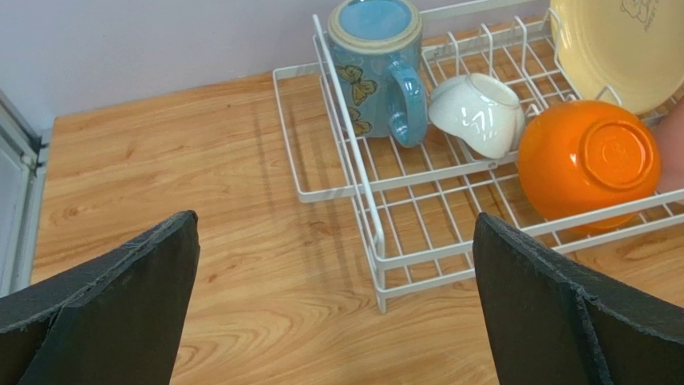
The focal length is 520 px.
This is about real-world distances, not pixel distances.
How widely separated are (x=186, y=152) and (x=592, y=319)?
1.815ft

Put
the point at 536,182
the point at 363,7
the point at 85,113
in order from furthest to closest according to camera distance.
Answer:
the point at 85,113, the point at 363,7, the point at 536,182

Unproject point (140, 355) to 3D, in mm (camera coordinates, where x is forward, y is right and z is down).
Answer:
(107, -41, 33)

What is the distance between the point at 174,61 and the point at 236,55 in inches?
2.91

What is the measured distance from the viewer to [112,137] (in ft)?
1.993

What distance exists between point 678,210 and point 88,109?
0.655 metres

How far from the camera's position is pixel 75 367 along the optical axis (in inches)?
3.21

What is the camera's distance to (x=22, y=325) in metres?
0.071

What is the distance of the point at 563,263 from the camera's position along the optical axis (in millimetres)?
106

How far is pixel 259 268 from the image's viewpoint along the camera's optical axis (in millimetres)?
499

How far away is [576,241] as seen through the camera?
1.533ft

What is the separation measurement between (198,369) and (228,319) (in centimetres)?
4.9

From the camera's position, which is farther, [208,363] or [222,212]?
[222,212]

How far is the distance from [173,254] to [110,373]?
37 mm

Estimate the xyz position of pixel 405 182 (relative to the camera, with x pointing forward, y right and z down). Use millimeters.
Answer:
(481, 58, -10)

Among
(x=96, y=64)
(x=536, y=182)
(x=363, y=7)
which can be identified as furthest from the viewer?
(x=96, y=64)

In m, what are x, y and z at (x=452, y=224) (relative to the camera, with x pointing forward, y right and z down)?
(0.505, 0.106, 0.031)

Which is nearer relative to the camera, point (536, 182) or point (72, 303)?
point (72, 303)

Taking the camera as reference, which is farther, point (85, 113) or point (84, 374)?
point (85, 113)

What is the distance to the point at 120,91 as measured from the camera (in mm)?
626

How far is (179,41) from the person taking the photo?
0.588 metres

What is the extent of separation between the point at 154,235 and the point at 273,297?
371mm

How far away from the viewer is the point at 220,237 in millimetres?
522
